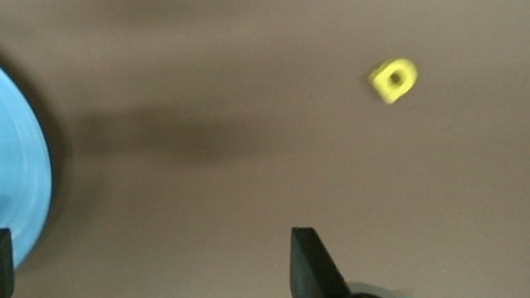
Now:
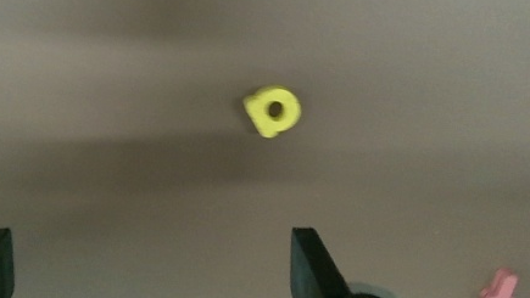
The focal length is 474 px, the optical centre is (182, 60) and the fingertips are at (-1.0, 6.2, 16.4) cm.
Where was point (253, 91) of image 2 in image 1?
[377, 65]
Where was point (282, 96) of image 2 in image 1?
[401, 66]
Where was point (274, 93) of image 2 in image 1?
[395, 64]
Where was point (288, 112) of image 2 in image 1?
[407, 78]
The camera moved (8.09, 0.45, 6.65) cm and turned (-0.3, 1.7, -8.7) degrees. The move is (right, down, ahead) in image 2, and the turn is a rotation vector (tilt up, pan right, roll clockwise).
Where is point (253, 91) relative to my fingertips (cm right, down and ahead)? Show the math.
Match in image 1: (377, 65)
Lens distortion: small
Corrected for the turn = (377, 65) rotated by (0.3, -1.7, 8.7) degrees = (358, 91)
Shift in x = 358 - 253 = 105 px
Pixels from centre = 358 - 182 = 176 px
Depth = (focal length × move right - pixels from centre × move ahead) / shift = (474 × 8.09 - 176 × 6.65) / 105 = (3834.66 - 1170.4) / 105 = 2664.26 / 105 = 25.4 cm
Right of the camera = (x - centre x) × depth / focal length = (253 - 182) × 25.4 / 474 = 3.8 cm
Down from the camera = (y - centre y) × depth / focal length = (91 - 60) × 25.4 / 474 = 1.7 cm
Offset = (right, down, depth) - fingertips = (3.8, 1.7, 25.4) - (-1.0, 6.2, 16.4) = (4.8, -4.5, 9.0) cm
Is that point where the fingertips would close? no
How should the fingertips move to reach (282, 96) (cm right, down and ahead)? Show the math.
Match in image 1: (401, 66)
Lens distortion: small
Corrected for the turn = (401, 66) rotated by (0.3, -1.7, 8.7) degrees = (381, 95)
Shift in x = 381 - 282 = 99 px
Pixels from centre = 381 - 182 = 199 px
Depth = (focal length × move right - pixels from centre × move ahead) / shift = (474 × 8.09 - 199 × 6.65) / 99 = (3834.66 - 1323.35) / 99 = 2511.31 / 99 = 25.4 cm
Right of the camera = (x - centre x) × depth / focal length = (282 - 182) × 25.4 / 474 = 5.4 cm
Down from the camera = (y - centre y) × depth / focal length = (96 - 60) × 25.4 / 474 = 1.9 cm
Offset = (right, down, depth) - fingertips = (5.4, 1.9, 25.4) - (-1.0, 6.2, 16.4) = (6.4, -4.3, 9.0) cm
Is that point where the fingertips would close? no
